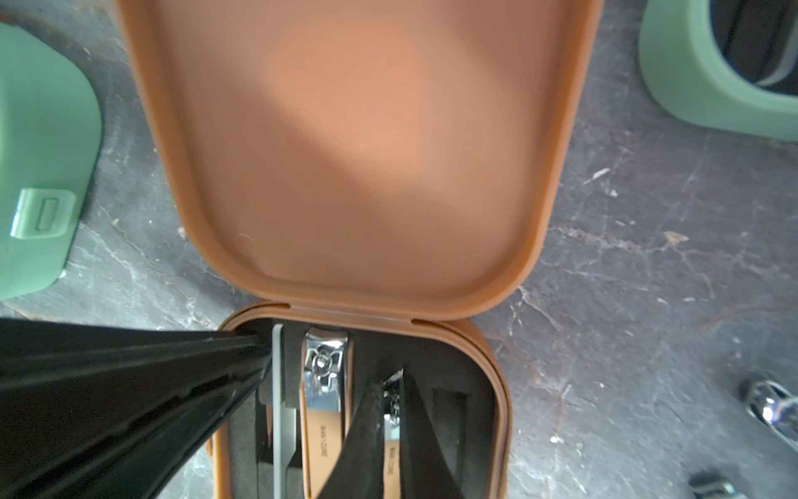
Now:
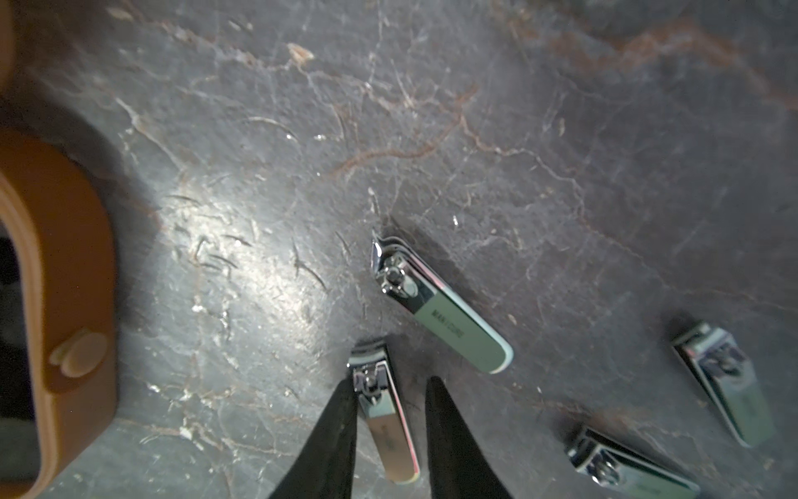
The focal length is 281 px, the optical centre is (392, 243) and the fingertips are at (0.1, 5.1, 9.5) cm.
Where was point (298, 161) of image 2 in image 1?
[666, 318]
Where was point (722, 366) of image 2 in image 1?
out of view
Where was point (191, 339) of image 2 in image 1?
[546, 465]
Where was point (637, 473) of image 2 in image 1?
out of view
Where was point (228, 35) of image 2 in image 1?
[613, 230]
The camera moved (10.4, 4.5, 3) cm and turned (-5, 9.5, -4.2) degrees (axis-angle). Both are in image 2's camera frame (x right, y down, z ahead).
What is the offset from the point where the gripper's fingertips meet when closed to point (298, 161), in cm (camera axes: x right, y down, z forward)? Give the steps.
Match in image 1: (666, 318)
Lens distortion: small
Without the rotation = (666, 318) rotated by (5, -9.5, 4.2) degrees = (579, 300)
Parallax in x = 579 - 298 = 281 px
Pixels from centre = 579 - 392 = 187 px
Depth = (focal length · move right - pixels from centre · move ahead) / parallax = (281 · 10.4 - 187 · 3) / 281 = (2922.4 - 561) / 281 = 2361.4 / 281 = 8.4 cm
Right of the camera ≈ -2.8 cm
Down from the camera ≈ -2.3 cm
From the fingertips = (right, down, depth) - fingertips = (-2.8, -2.3, 8.4) - (0.1, 5.1, 9.5) = (-2.9, -7.4, -1.1) cm
Is that point where the fingertips would close? no
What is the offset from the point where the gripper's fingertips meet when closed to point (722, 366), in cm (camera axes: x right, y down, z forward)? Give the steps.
Match in image 1: out of view, so can't triangulate
Depth by eye ≈ 8.4 cm
Right of the camera ≈ 9.9 cm
Down from the camera ≈ 3.5 cm
From the fingertips = (right, down, depth) - fingertips = (9.9, 3.5, 8.4) - (0.1, 5.1, 9.5) = (9.8, -1.6, -1.1) cm
Is that point where the fingertips would close? no
